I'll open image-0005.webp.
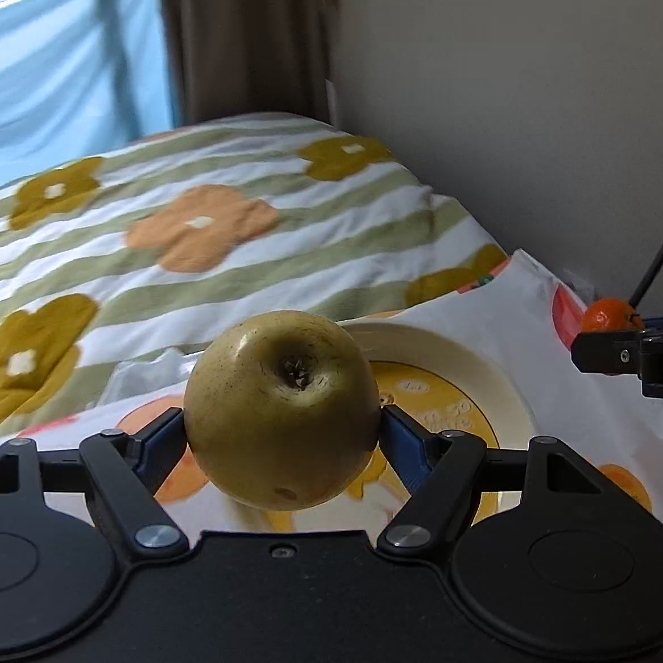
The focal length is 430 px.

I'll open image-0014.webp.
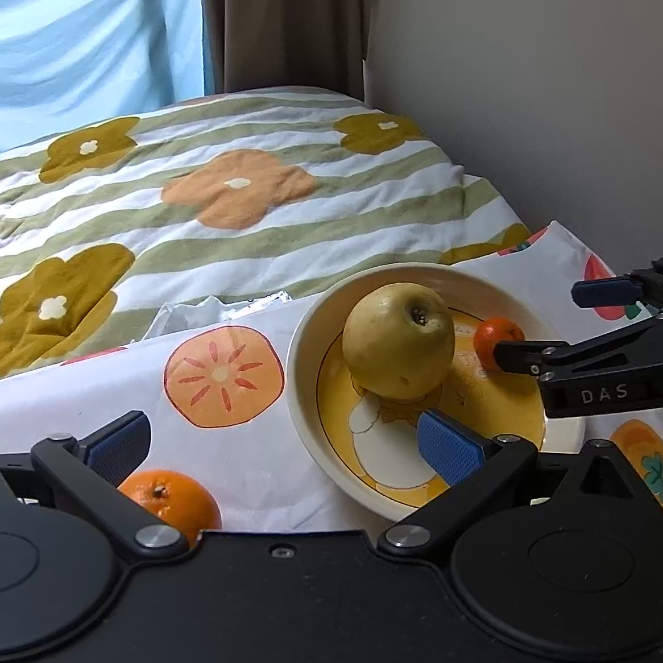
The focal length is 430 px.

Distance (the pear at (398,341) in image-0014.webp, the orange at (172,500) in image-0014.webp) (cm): 14.7
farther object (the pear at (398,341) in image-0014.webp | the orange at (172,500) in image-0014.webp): pear
